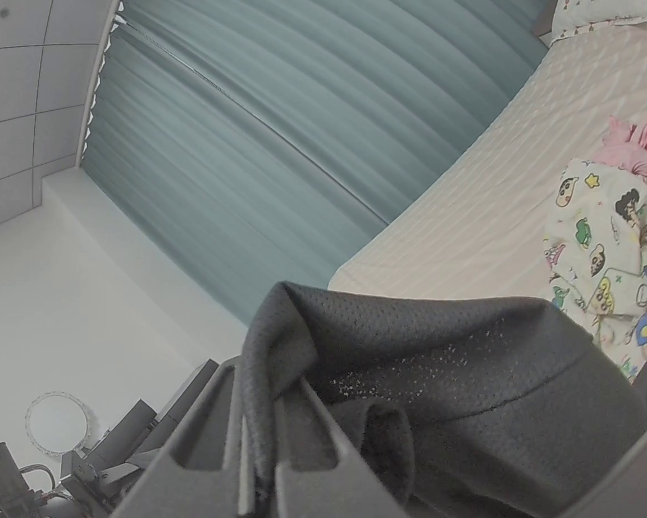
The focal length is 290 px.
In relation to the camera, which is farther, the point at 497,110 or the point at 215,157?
the point at 215,157

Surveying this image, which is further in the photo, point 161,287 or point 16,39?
point 161,287

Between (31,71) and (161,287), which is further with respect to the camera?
(161,287)

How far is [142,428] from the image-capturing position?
1.64 metres

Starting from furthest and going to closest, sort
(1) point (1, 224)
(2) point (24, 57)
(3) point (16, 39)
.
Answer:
(1) point (1, 224), (2) point (24, 57), (3) point (16, 39)

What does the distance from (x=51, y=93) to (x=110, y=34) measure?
0.69 metres

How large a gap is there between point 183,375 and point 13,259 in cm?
190.1

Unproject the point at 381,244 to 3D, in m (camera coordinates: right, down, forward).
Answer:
(0.272, -0.064, 1.386)

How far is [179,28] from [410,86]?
152.4 centimetres

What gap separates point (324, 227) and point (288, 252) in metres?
0.36

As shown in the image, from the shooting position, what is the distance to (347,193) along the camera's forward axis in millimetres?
1778

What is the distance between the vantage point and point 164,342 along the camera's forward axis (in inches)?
92.64

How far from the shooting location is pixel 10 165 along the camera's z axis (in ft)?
4.67

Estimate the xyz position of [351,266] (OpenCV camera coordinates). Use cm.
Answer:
(14.3, 4.1, 153.5)

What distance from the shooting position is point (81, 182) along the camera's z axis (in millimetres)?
2180

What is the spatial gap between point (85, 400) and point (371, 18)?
10.363ft

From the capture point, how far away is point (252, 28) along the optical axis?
52.50 inches

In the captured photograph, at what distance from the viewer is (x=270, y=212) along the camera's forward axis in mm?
1994

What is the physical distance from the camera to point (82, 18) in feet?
3.76

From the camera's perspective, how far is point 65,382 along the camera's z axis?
161.8cm

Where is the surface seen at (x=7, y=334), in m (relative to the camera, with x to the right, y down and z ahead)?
(-2.365, 0.739, 1.410)

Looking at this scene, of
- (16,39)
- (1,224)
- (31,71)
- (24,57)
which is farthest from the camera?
(1,224)

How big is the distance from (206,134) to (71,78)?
1.34 metres
